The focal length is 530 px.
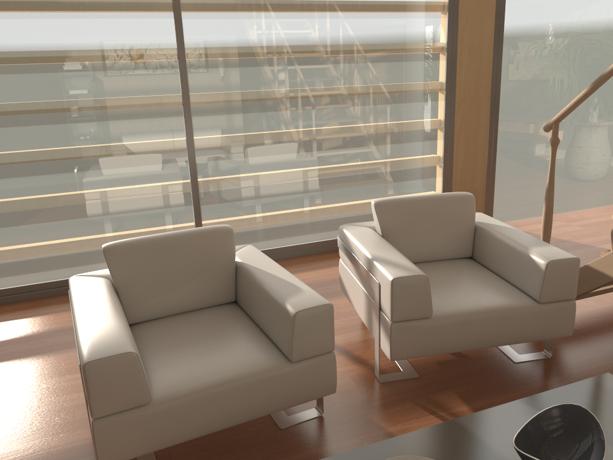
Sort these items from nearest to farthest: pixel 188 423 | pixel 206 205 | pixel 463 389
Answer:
pixel 188 423 → pixel 463 389 → pixel 206 205

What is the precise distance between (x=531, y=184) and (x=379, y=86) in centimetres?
187

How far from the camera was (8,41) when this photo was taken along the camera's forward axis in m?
3.24

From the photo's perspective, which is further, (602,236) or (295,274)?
(602,236)

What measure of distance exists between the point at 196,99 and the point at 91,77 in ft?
2.23

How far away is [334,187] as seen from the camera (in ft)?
13.9

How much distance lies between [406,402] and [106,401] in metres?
1.27

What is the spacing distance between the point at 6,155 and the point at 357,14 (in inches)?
103

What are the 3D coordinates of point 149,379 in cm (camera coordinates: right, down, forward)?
(-55, 53, 187)

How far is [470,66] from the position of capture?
4.41 m

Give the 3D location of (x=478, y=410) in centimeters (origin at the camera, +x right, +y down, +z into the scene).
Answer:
(73, 77, 225)

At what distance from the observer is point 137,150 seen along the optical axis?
3.66m

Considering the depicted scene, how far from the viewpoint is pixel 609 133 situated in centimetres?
517

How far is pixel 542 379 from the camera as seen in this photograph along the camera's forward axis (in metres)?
2.46

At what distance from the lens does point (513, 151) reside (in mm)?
4809

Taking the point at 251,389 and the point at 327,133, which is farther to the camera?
the point at 327,133

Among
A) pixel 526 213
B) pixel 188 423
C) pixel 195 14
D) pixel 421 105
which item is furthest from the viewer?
pixel 526 213

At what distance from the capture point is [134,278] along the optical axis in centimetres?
227

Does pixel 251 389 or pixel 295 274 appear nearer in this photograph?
pixel 251 389

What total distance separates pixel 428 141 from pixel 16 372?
11.1 feet

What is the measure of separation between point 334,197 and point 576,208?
264 centimetres

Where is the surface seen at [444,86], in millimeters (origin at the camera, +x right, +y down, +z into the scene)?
(1136, -1180, 4371)

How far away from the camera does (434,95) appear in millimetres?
4359
